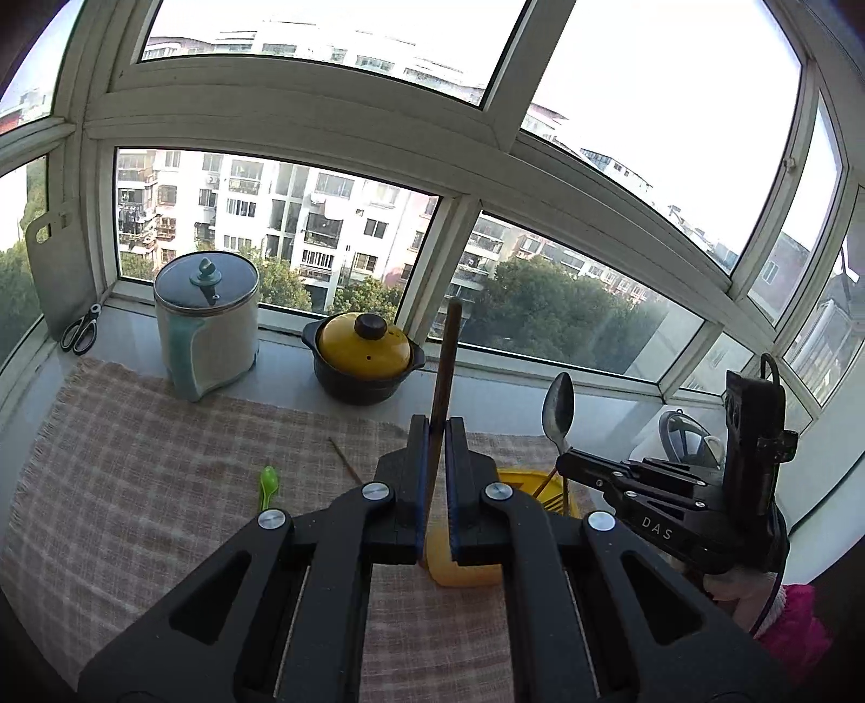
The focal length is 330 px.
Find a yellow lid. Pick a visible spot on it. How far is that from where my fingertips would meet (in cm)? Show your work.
Where the fingertips would meet: at (433, 428), depth ≈ 13.1 cm
Yellow lid: at (365, 347), depth ≈ 48.1 cm
Ahead = object depth - fingertip depth = 48.1 - 13.1 = 35.0 cm
Right of the fingertips ≈ -10.0 cm
Down from the fingertips ≈ -2.6 cm
Total distance = sqrt(ahead^2 + right^2 + down^2) = sqrt(35.0^2 + (-10.0)^2 + (-2.6)^2) = 36.5 cm
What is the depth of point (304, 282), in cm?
56.8
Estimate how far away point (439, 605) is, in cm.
30.4
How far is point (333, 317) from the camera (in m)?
0.535
